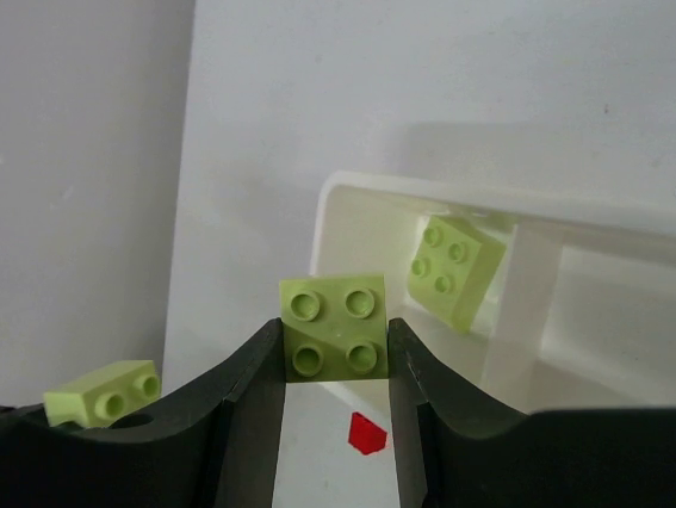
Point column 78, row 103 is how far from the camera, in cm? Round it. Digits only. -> 53
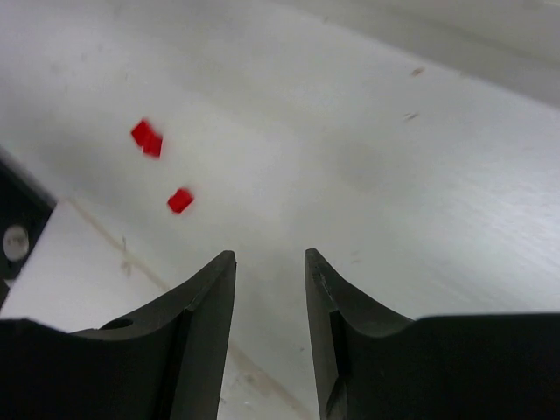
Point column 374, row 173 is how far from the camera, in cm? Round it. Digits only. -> 20
